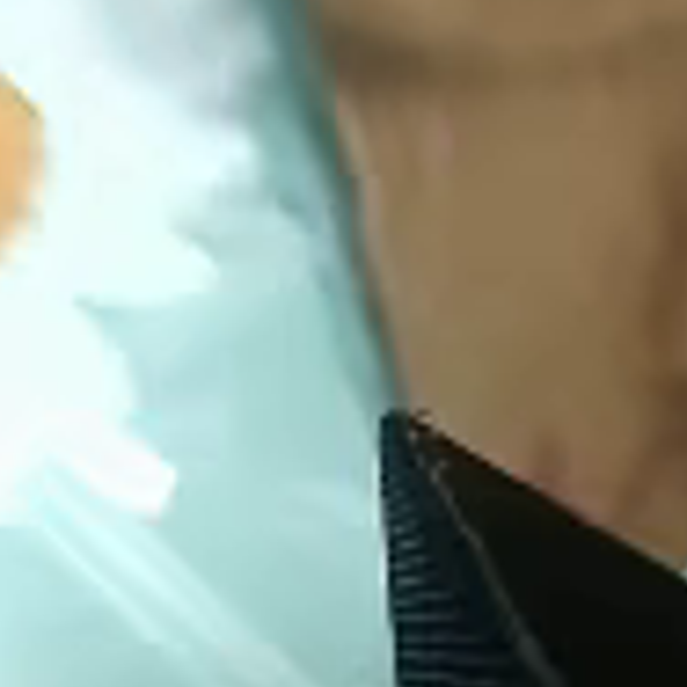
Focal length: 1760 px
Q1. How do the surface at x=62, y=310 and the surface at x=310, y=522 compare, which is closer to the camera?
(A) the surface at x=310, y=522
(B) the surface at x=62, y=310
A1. (B) the surface at x=62, y=310

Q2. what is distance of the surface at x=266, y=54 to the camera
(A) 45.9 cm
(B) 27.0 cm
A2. (B) 27.0 cm

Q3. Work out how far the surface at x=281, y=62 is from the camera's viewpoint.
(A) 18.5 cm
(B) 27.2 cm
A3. (B) 27.2 cm

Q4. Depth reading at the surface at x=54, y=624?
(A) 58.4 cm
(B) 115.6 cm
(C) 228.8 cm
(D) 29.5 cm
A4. (D) 29.5 cm

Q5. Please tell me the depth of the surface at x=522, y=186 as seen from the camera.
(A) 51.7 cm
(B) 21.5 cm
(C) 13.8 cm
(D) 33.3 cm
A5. (D) 33.3 cm

